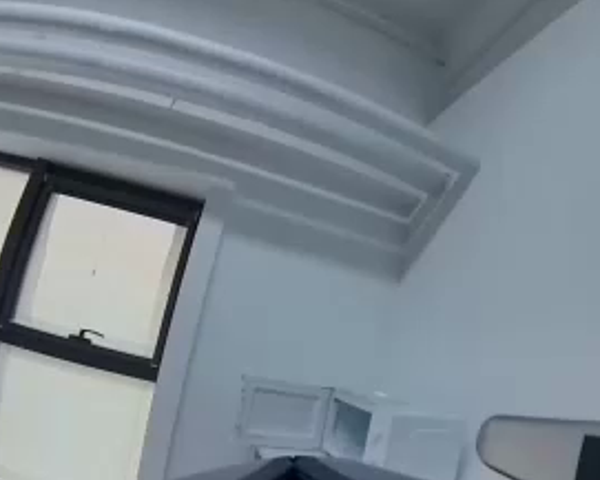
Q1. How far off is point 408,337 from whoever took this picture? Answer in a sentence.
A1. Point 408,337 sits 1.47 m from the camera.

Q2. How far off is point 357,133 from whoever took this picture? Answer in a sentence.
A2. Point 357,133 sits 1.39 m from the camera.

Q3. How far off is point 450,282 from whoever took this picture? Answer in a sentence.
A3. Point 450,282 sits 1.33 m from the camera.

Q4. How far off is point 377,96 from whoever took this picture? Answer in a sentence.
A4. Point 377,96 sits 1.83 m from the camera.

